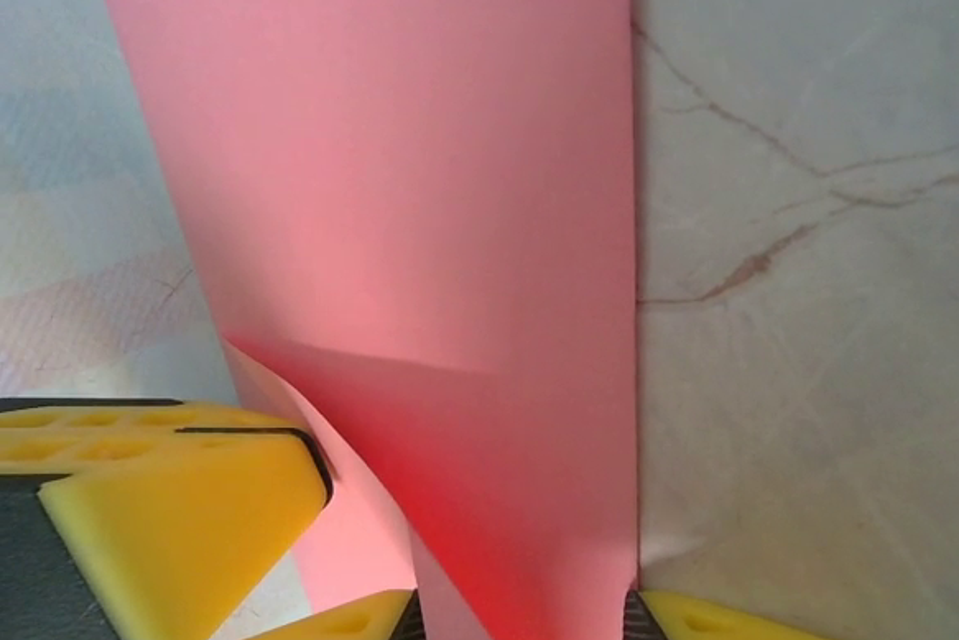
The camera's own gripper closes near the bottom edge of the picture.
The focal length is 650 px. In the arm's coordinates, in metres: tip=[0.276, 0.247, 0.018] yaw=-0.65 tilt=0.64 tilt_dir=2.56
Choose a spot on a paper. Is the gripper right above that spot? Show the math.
Paper: at (459, 260)
Spot straight below the gripper: (560, 584)
Error right in the picture ~ -0.016 m
Error up in the picture ~ 0.049 m
Picture right, in the arm's axes = (cos(yaw), sin(yaw)) = (cos(-0.65), sin(-0.65)) = (0.796, -0.605)
Picture up, in the arm's axes = (-sin(yaw), cos(yaw)) = (0.605, 0.796)
Move = error right * picture right + error up * picture up = -0.016 * (0.796, -0.605) + 0.049 * (0.605, 0.796) = (0.017, 0.049) m
Goal = tip + move = (0.276, 0.247) + (0.017, 0.049) = (0.293, 0.296) m
Length of the move = sqrt(0.017**2 + 0.049**2) = 0.052 m
Lined up (within 0.02 m)? 0.052 >= 0.02, so no
